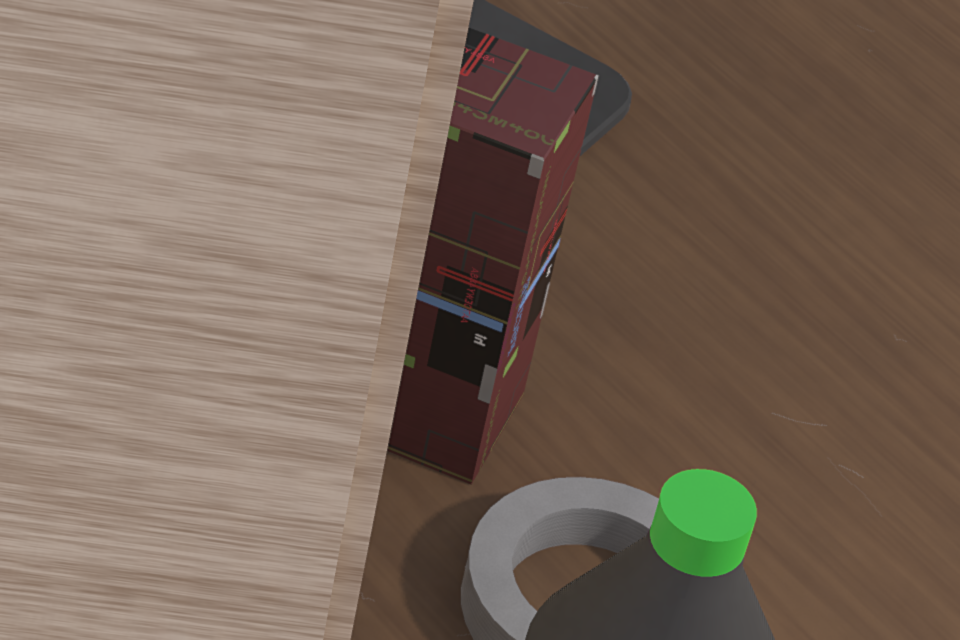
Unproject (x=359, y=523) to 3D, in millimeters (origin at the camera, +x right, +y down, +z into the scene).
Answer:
(-33, 56, 775)

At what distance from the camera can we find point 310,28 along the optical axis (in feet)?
2.155

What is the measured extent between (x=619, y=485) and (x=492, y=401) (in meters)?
0.070

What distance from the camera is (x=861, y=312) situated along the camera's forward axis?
4.637 feet

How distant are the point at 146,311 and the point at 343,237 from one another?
58 millimetres

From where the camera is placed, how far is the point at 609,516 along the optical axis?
1252 millimetres

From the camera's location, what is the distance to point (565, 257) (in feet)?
4.621

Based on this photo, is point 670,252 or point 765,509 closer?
point 765,509

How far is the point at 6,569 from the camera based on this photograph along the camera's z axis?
31.01 inches

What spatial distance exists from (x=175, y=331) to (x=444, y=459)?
0.561 metres

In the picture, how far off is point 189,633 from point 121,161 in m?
0.174

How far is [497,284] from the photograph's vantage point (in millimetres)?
1202

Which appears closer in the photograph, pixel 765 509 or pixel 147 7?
pixel 147 7

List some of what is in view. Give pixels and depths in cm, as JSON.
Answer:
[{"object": "box", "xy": [489, 251], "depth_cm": 119.2}]

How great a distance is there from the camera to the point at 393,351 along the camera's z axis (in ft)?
2.397

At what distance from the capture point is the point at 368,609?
47.94 inches

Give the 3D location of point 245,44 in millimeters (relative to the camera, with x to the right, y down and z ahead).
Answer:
(-55, -65, 661)

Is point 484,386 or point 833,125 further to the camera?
point 833,125
